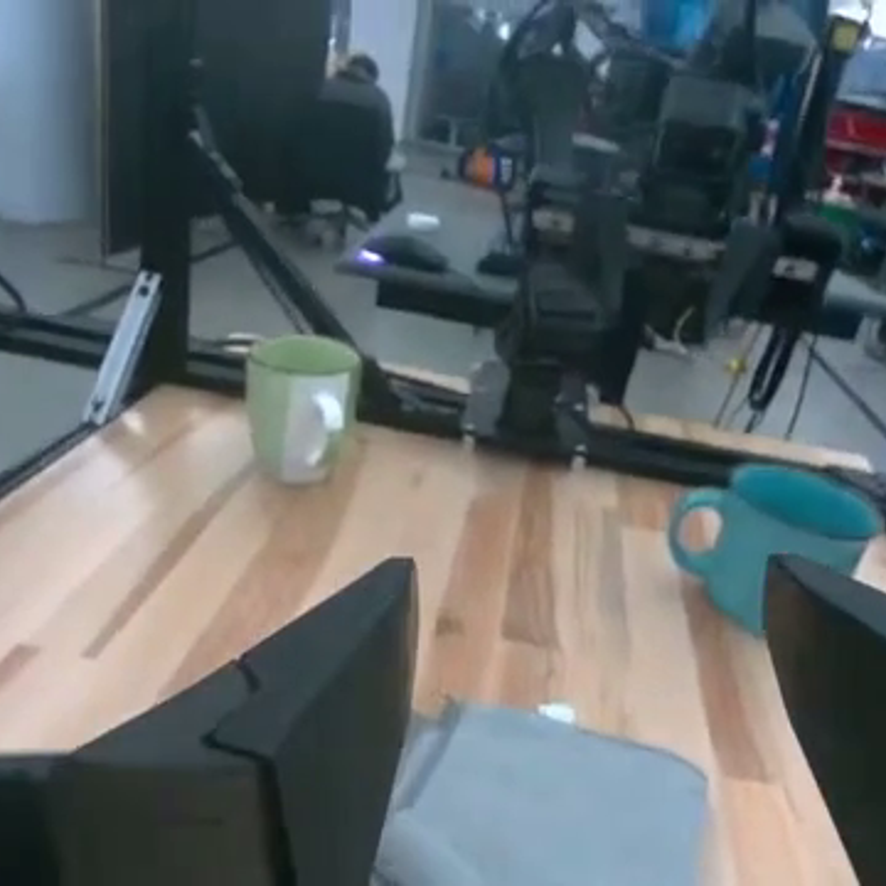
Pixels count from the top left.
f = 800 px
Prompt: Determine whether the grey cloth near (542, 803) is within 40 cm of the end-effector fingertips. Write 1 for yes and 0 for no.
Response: 1

